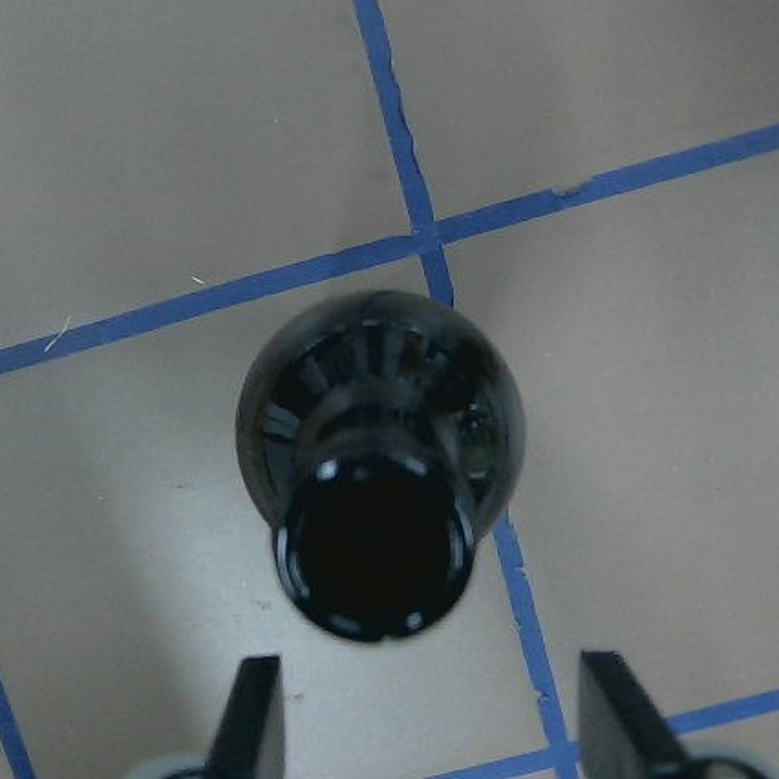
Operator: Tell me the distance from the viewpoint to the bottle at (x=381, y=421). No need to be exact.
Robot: approximately 6 inches
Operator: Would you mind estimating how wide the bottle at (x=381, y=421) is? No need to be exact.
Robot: approximately 3 inches
